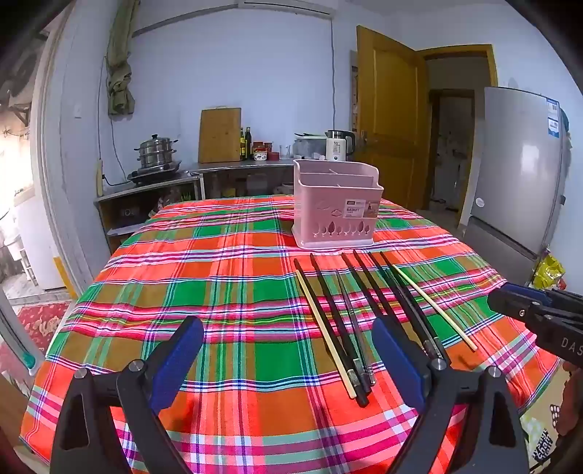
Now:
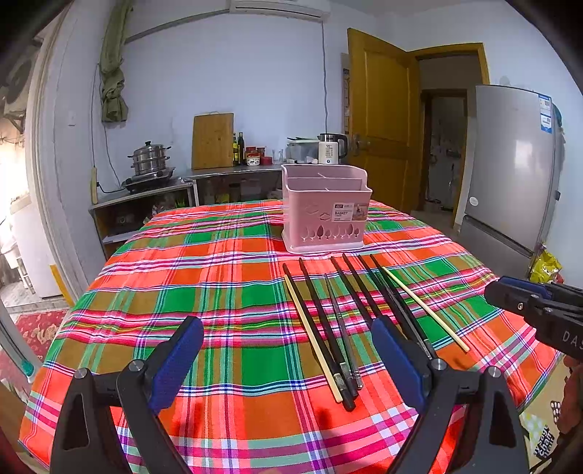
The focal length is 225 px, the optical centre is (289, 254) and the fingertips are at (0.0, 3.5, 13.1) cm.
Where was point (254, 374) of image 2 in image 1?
[268, 370]
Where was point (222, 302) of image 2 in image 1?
[233, 296]
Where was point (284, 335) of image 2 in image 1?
[297, 330]
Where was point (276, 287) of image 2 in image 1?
[287, 282]
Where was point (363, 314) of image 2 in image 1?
[374, 311]
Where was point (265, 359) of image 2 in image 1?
[278, 354]
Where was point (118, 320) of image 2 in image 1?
[125, 313]
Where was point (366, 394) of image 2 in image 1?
[378, 390]
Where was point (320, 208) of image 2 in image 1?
[332, 204]
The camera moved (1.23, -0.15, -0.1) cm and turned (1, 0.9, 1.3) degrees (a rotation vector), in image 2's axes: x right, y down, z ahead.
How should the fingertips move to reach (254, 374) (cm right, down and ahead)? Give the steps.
Same point in image 1: (268, 370)
Lens distortion: too large to triangulate
Depth by eye: about 18.3 cm
Right of the camera: about -3.1 cm
Down from the camera: about 10.9 cm
From the fingertips = (right, down, depth) - fingertips = (-3.1, 10.9, 18.3) - (0.0, 3.5, 13.1) = (-3.1, 7.4, 5.2) cm
Between the fingers? no
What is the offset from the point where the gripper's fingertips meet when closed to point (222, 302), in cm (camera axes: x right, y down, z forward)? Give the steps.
Same point in image 1: (233, 296)
Lens distortion: small
Without the rotation = (233, 296) rotated by (-1, -0.9, -1.3) degrees = (230, 302)
Parallax in x = 230 - 222 = 8 px, too small to triangulate
Depth by eye: about 27.4 cm
Right of the camera: about -8.5 cm
Down from the camera: about 6.0 cm
From the fingertips = (right, down, depth) - fingertips = (-8.5, 6.0, 27.4) - (0.0, 3.5, 13.1) = (-8.5, 2.5, 14.3) cm
Between the fingers? no
